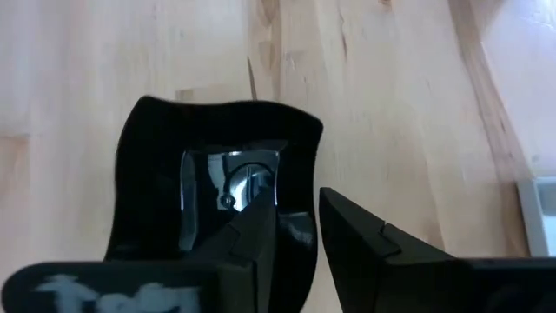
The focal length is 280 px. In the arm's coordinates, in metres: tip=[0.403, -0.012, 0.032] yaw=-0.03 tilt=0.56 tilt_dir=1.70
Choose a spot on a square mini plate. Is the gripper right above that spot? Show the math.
Square mini plate: pixel (217, 191)
Spot straight below the gripper: (304, 205)
Gap right in the picture ≈ -0.040 m
Gap up in the picture ≈ 0.005 m
Picture right, in the arm's axes = (cos(yaw), sin(yaw)) = (cos(-0.03), sin(-0.03)) = (1.000, -0.030)
Picture up, in the arm's axes = (-sin(yaw), cos(yaw)) = (0.030, 1.000)
Move = gap right × picture right + gap up × picture up = -0.040 × (1.000, -0.030) + 0.005 × (0.030, 1.000) = (-0.040, 0.006) m
Target = tip + move = (0.403, -0.012) + (-0.040, 0.006) = (0.363, -0.006) m
Distance to move = √((-0.040)² + 0.006²) = 0.040 m
Lined up (within 0.02 m)? 0.040 ≥ 0.02, so no
